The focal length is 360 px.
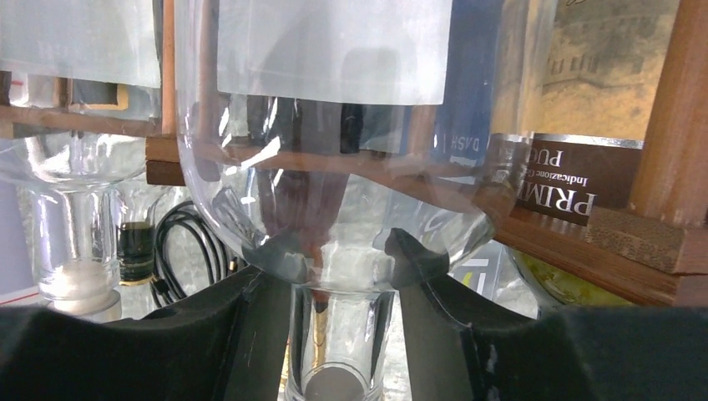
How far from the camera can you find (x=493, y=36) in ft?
0.276

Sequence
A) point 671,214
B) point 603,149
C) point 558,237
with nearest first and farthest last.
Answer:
1. point 671,214
2. point 558,237
3. point 603,149

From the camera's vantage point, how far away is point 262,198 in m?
0.089

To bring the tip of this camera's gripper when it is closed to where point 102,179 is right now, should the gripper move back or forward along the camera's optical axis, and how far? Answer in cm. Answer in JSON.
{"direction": "forward", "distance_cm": 3.0}

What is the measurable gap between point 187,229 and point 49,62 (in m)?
0.317

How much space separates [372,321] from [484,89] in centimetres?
7.2

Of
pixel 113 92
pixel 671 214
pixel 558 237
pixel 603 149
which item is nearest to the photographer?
pixel 671 214

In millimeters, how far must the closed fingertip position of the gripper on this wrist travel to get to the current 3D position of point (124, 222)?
219

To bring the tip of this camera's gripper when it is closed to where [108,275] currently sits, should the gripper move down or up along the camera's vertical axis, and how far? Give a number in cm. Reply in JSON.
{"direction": "down", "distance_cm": 2.1}

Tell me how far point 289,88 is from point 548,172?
9.4cm

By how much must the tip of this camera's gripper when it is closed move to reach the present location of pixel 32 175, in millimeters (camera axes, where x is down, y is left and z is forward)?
(-30, 145, 16)

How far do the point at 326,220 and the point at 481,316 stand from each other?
0.040m

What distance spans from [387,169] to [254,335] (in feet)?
0.170

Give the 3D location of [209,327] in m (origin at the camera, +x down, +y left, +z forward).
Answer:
(0.023, 0.027, 0.064)

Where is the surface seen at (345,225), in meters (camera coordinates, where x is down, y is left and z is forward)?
(0.007, 0.004, 0.088)

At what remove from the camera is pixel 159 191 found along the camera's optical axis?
0.935 feet

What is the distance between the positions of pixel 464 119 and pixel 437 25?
0.022 m

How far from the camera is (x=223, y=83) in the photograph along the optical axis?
0.084 meters

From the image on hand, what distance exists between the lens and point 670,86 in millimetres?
72

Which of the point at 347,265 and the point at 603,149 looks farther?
the point at 603,149

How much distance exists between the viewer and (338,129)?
8.2 cm

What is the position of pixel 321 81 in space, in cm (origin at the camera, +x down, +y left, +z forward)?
(-2.6, 0.9, 8.0)

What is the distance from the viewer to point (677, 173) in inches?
2.78

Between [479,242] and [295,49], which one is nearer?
[295,49]

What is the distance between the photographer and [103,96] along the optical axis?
0.682ft

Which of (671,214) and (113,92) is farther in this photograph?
(113,92)

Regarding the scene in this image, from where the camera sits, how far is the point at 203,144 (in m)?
0.090
